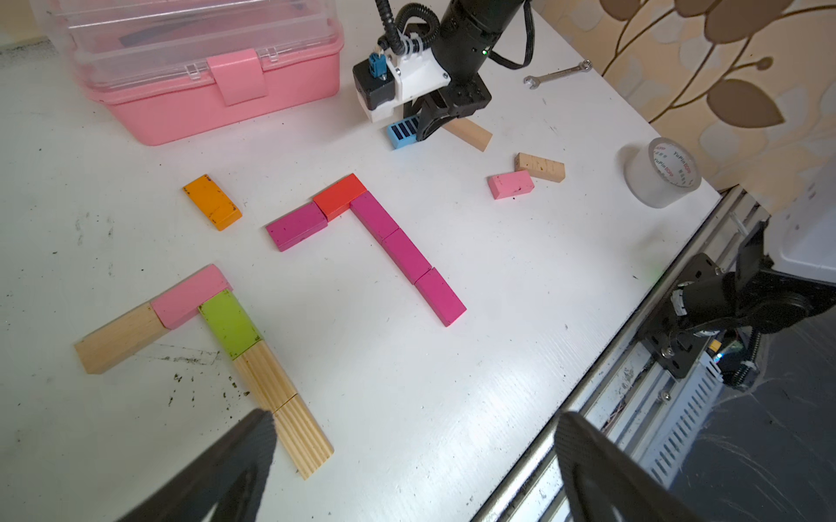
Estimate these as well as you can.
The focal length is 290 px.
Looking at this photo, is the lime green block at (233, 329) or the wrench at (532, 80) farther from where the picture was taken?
the wrench
